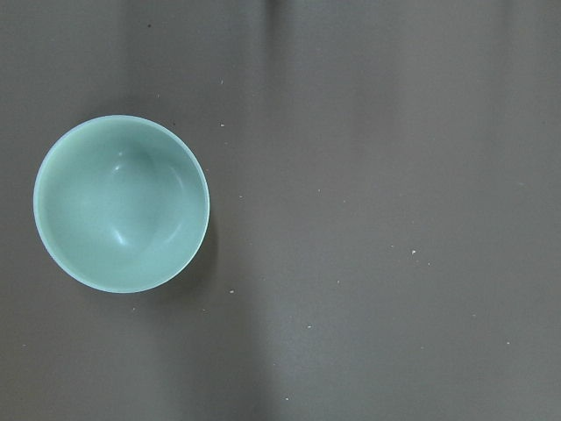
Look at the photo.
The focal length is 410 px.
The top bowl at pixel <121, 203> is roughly 132 mm across.
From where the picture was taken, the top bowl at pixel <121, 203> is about 356 mm away.
